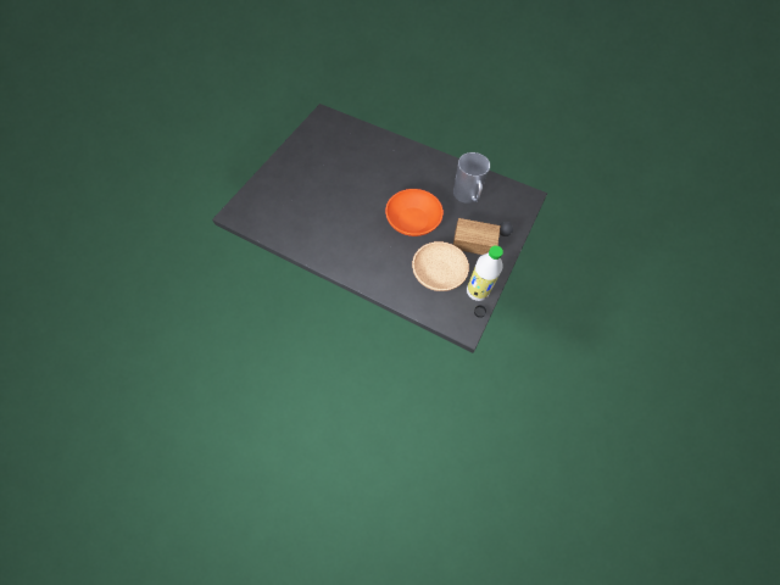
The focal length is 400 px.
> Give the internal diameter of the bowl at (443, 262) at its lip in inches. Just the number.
5.7
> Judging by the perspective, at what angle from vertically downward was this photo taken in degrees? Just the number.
27
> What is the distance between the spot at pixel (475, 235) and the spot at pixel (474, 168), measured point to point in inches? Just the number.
9.4
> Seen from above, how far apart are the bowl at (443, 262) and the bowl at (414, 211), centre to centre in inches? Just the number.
7.4
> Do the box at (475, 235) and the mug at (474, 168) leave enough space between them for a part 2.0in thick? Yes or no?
yes
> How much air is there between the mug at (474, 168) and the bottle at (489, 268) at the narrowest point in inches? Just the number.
9.5
